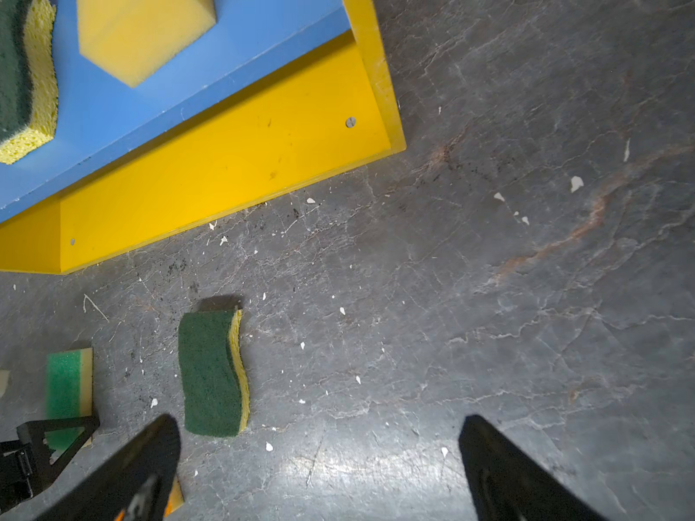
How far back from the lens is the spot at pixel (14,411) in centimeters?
I'd estimate 41.2 centimetres.

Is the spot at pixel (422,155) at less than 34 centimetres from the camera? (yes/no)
Yes.

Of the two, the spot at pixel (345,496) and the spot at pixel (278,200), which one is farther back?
The spot at pixel (278,200) is the farther one.

